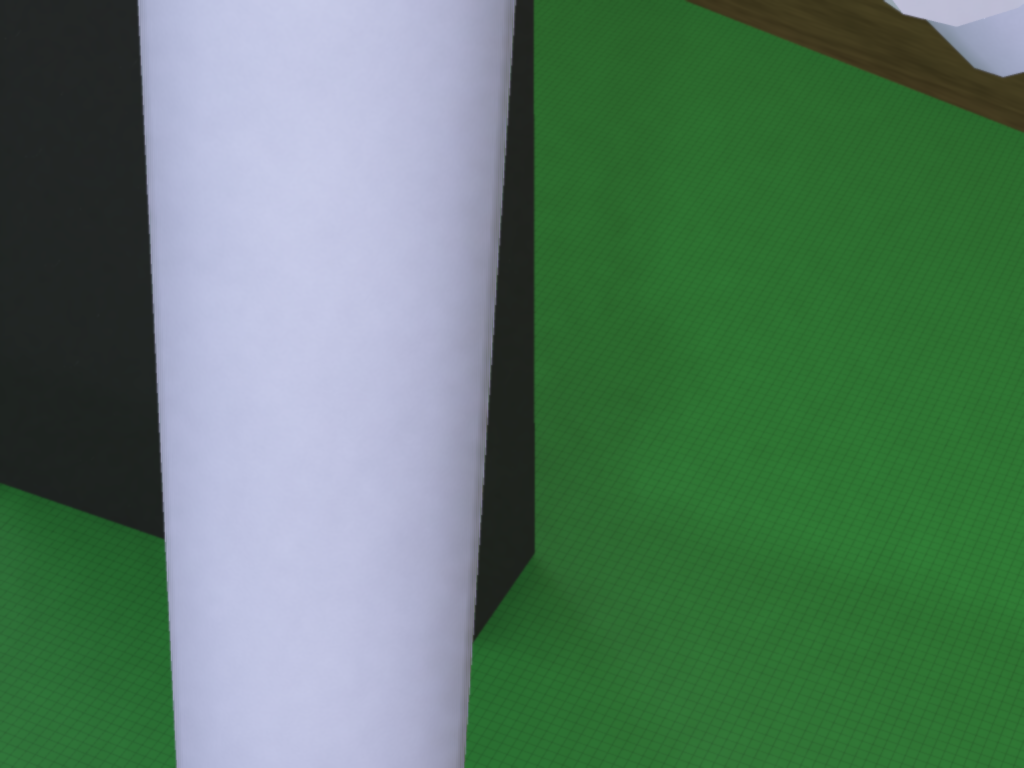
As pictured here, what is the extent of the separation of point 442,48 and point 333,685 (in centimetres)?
13.5

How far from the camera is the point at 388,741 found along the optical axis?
16.35 inches

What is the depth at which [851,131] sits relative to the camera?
3051 millimetres

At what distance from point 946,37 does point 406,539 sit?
223 millimetres

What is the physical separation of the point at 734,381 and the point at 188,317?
88.70 inches

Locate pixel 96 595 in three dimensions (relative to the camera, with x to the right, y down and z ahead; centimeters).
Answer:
(-45.9, 23.4, 229.9)

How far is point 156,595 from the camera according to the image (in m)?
2.30

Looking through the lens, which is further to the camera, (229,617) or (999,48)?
(999,48)

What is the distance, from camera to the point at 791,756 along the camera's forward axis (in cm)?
210.8

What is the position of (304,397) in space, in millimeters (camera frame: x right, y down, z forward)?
(-36, 2, 360)

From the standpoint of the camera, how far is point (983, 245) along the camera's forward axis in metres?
2.82

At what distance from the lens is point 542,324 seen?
8.811 feet

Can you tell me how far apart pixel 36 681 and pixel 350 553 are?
6.229 ft

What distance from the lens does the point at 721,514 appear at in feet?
7.86

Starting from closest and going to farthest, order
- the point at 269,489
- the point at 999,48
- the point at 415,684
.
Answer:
the point at 269,489 → the point at 415,684 → the point at 999,48

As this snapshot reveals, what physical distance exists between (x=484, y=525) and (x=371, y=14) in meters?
1.86

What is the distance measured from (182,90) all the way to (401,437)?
0.246 ft

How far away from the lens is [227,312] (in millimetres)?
354

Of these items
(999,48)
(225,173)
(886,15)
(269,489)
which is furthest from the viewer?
(886,15)

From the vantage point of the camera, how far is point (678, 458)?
2.47 metres

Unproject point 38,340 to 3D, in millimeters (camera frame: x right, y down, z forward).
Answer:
(-514, -47, 2259)

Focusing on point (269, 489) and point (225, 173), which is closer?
point (225, 173)

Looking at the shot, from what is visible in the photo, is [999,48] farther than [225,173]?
Yes
